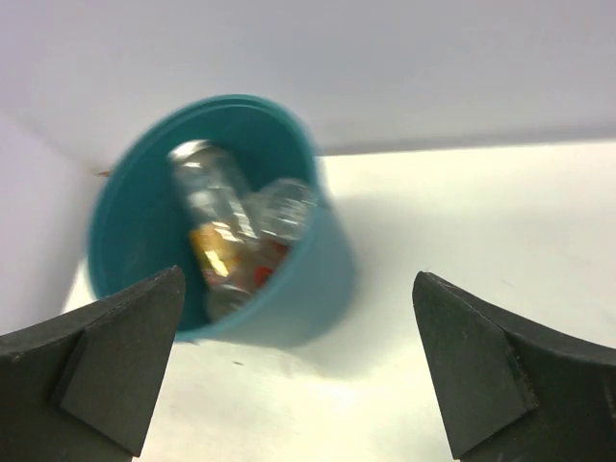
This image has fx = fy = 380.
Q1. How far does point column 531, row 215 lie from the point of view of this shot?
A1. 49.8cm

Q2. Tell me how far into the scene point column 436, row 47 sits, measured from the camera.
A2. 42.3cm

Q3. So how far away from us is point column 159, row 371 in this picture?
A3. 12.4cm

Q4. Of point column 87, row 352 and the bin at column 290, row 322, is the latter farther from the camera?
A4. yes

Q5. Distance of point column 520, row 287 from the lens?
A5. 47.1cm

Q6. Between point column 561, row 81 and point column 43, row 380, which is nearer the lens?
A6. point column 43, row 380

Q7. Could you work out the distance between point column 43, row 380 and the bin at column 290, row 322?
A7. 32.8cm

